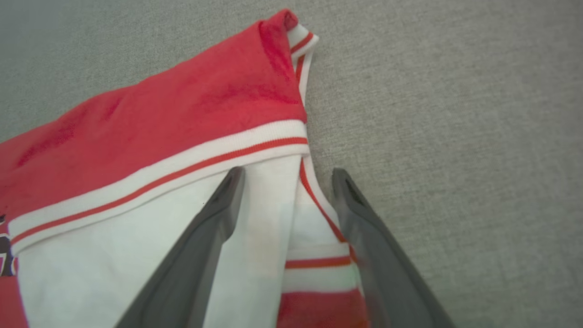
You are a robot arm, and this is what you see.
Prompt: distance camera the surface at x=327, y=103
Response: Seen from the camera, the surface at x=327, y=103 lies at a depth of 12.2 cm.

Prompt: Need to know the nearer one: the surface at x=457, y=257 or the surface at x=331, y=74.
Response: In this photo, of the surface at x=457, y=257 and the surface at x=331, y=74, the one closer to the camera is the surface at x=457, y=257.

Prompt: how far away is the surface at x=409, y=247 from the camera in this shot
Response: The image puts the surface at x=409, y=247 at a depth of 10.0 cm.

